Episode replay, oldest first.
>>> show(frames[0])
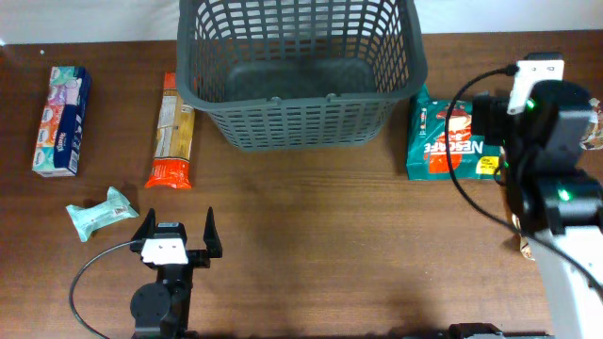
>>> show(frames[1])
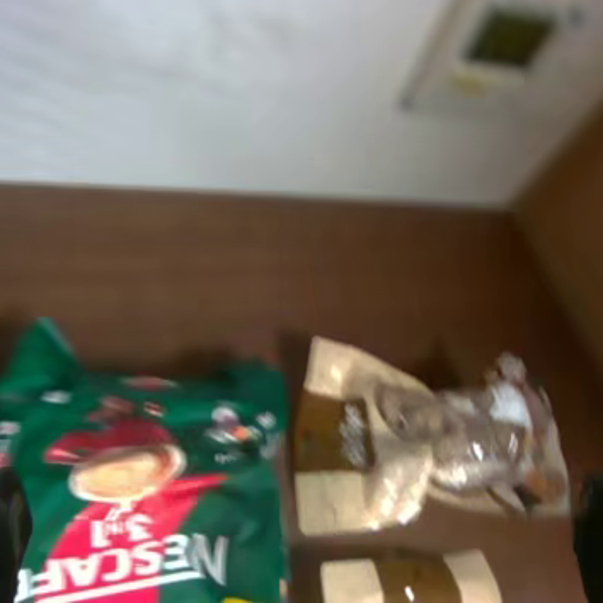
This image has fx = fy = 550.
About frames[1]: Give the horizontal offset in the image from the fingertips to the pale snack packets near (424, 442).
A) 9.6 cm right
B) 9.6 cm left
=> A)
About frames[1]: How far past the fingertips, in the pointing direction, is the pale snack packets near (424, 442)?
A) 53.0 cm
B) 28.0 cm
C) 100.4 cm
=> B)
